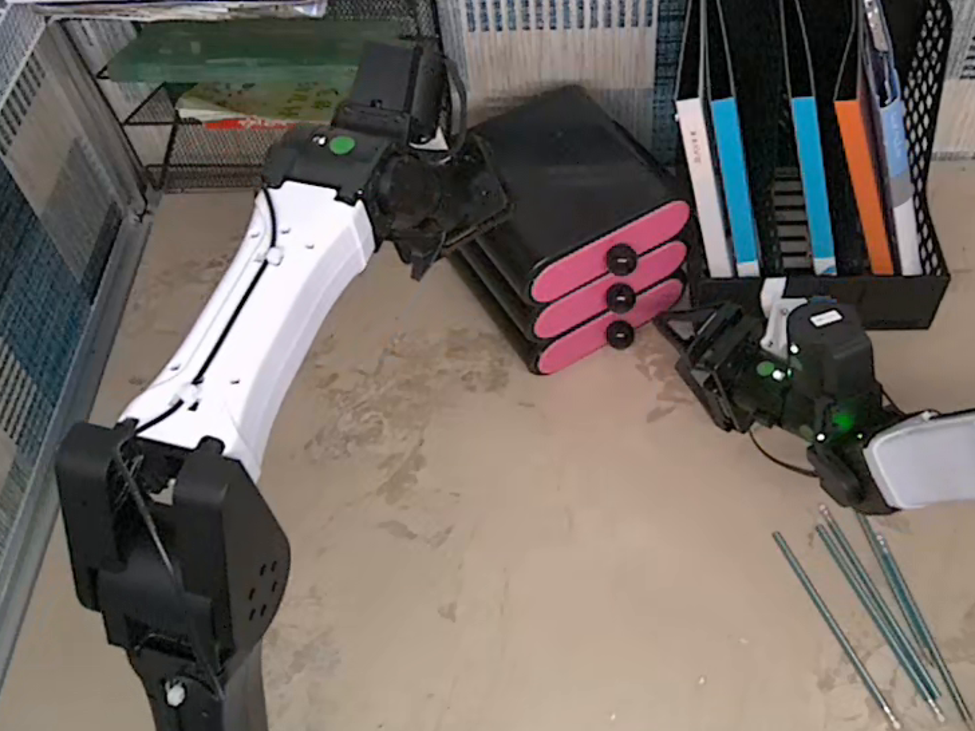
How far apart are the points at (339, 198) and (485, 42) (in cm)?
57.5
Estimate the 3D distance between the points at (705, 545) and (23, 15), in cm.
73.0
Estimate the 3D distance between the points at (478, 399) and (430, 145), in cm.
39.1
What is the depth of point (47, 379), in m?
1.077
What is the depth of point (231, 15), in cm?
83.2
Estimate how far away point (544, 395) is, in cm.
103.8
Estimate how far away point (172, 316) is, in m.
1.111
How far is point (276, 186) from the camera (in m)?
0.604
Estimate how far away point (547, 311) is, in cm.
96.4
